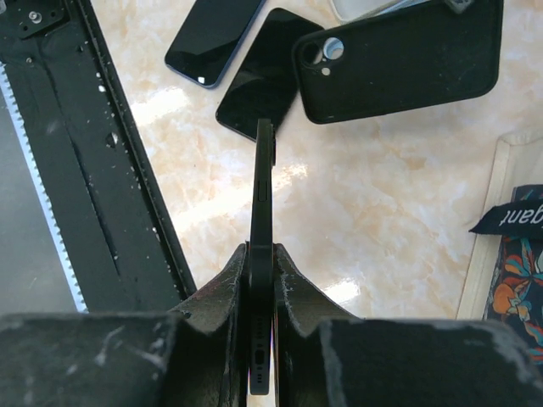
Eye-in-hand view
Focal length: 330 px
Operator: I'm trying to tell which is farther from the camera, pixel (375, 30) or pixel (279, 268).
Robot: pixel (375, 30)
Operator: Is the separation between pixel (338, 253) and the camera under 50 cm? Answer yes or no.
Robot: yes
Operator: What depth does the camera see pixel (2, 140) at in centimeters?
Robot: roughly 41.3 cm
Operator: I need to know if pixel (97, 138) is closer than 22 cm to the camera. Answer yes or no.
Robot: no
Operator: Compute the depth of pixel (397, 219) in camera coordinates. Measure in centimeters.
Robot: roughly 35.5 cm
